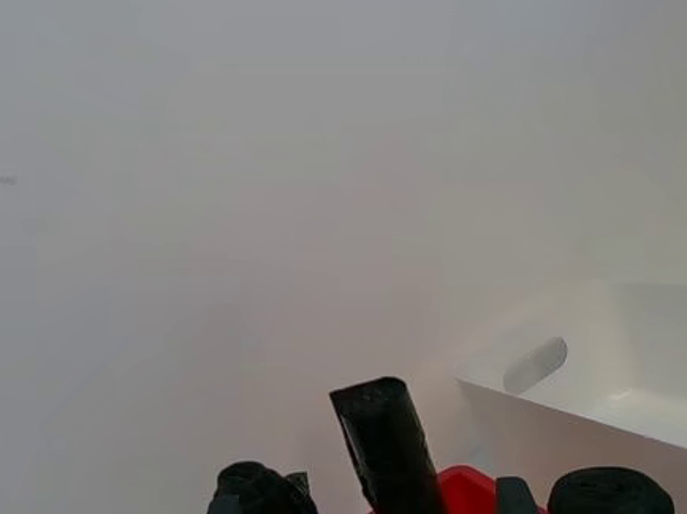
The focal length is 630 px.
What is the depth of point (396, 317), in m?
0.530
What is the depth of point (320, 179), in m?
0.482
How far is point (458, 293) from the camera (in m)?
0.555
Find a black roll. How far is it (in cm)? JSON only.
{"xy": [377, 415], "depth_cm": 36.5}
